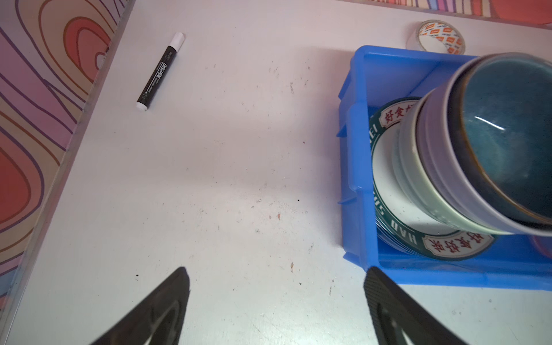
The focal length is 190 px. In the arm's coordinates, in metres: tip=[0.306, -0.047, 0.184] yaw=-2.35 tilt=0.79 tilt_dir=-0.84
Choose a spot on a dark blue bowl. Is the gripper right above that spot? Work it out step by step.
Dark blue bowl: pixel (507, 134)
Spot straight below the gripper: (267, 254)
Error right in the picture ≈ 0.262 m
Error up in the picture ≈ 0.117 m
Picture right, in the arm's axes = (cos(yaw), sin(yaw)) = (cos(-2.35), sin(-2.35)) = (-0.703, -0.711)
Picture up, in the arm's axes = (-sin(yaw), cos(yaw)) = (0.711, -0.703)
Move = error right × picture right + error up × picture up = 0.262 × (-0.703, -0.711) + 0.117 × (0.711, -0.703) = (-0.101, -0.269) m
New position = tip + move = (0.306, -0.047) + (-0.101, -0.269) = (0.205, -0.316) m
Distance to move = √((-0.101)² + (-0.269)²) = 0.287 m
Lined up (within 0.02 m)? 0.287 ≥ 0.02, so no
